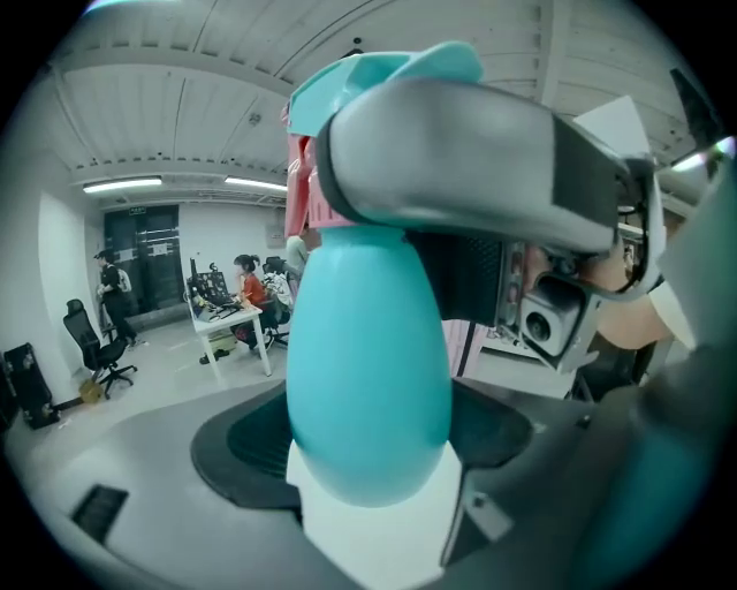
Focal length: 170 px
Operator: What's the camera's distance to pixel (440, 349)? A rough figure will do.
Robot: Approximately 6 cm.
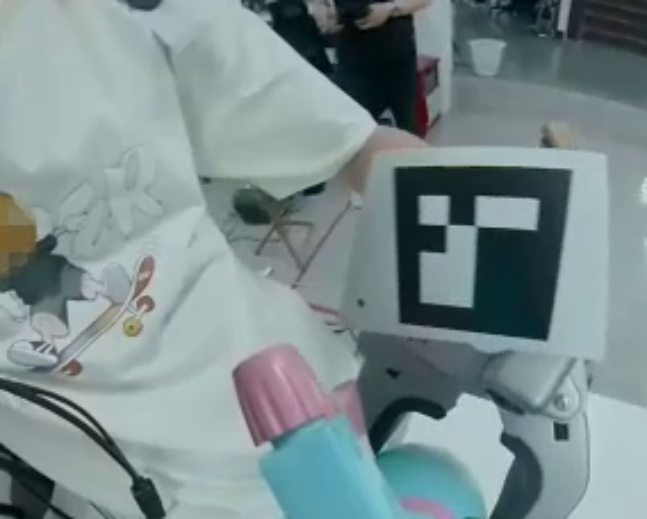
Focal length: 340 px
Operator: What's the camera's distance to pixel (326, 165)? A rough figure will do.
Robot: Approximately 35 cm.
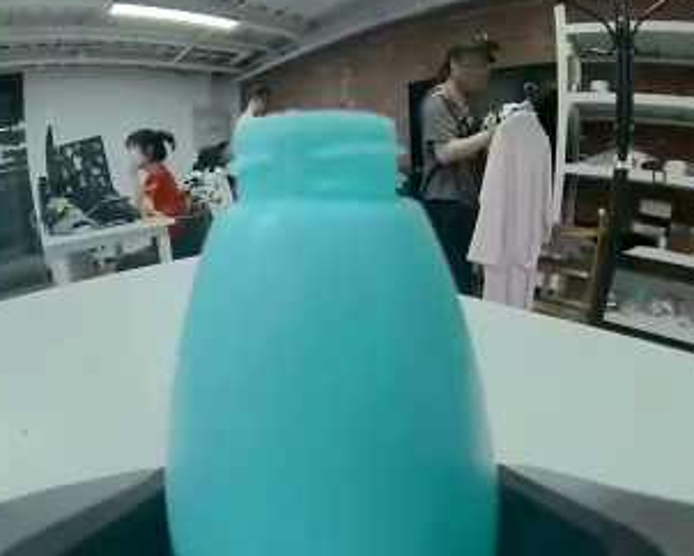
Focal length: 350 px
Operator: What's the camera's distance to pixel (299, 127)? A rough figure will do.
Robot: Approximately 7 cm.
